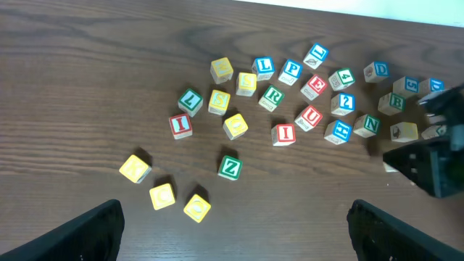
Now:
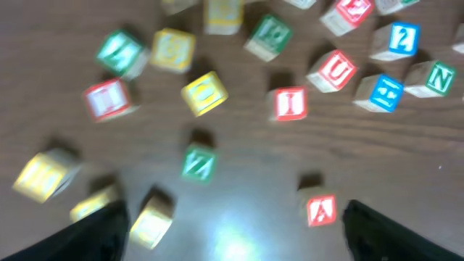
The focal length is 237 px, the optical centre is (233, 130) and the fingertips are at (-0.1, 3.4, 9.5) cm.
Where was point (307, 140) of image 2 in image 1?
[297, 160]
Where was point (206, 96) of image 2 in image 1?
[238, 125]
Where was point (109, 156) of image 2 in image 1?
[170, 163]
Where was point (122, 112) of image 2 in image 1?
[187, 133]
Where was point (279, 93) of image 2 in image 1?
[279, 126]
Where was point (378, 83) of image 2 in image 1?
[336, 124]
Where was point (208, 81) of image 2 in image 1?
[239, 117]
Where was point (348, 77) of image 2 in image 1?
[318, 120]
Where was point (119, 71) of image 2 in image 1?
[190, 109]
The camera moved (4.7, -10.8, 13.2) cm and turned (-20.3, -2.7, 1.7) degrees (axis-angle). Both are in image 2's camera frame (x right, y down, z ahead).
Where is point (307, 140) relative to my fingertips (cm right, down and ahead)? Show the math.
Match in image 1: (297, 160)
Lens distortion: small
With the camera's turn undone = (297, 160) rotated by (20.3, 2.7, -1.7) degrees = (310, 73)
Parallax in y = 73 - 140 = -67 px
Pixels from centre = 73 - 130 = -57 px
Depth = (focal length * move down - pixels from centre * move ahead) / parallax = (237 * (-10.8) - (-57) * 13.2) / (-67) = (-2559.6 - (-752.4)) / (-67) = -1807.2 / (-67) = 27.0 cm
Right of the camera = (x - centre x) * depth / focal length = (307 - 233) * 27.0 / 237 = 8.4 cm
Down from the camera = (y - centre y) * depth / focal length = (140 - 130) * 27.0 / 237 = 1.1 cm
From the fingertips = (right, down, depth) - fingertips = (8.4, 1.1, 27.0) - (-0.1, 3.4, 9.5) = (8.5, -2.3, 17.5) cm
Between the fingers? no
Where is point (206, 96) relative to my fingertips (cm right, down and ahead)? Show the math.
Match in image 1: (238, 125)
Lens distortion: small
With the camera's turn undone = (238, 125) rotated by (20.3, 2.7, -1.7) degrees = (249, 36)
Parallax in y = 36 - 96 = -60 px
Pixels from centre = 36 - 130 = -94 px
Depth = (focal length * move down - pixels from centre * move ahead) / parallax = (237 * (-10.8) - (-94) * 13.2) / (-60) = (-2559.6 - (-1240.8)) / (-60) = -1318.8 / (-60) = 22.0 cm
Right of the camera = (x - centre x) * depth / focal length = (206 - 233) * 22.0 / 237 = -2.5 cm
Down from the camera = (y - centre y) * depth / focal length = (96 - 130) * 22.0 / 237 = -3.2 cm
From the fingertips = (right, down, depth) - fingertips = (-2.5, -3.2, 22.0) - (-0.1, 3.4, 9.5) = (-2.4, -6.6, 12.5) cm
Between the fingers? no
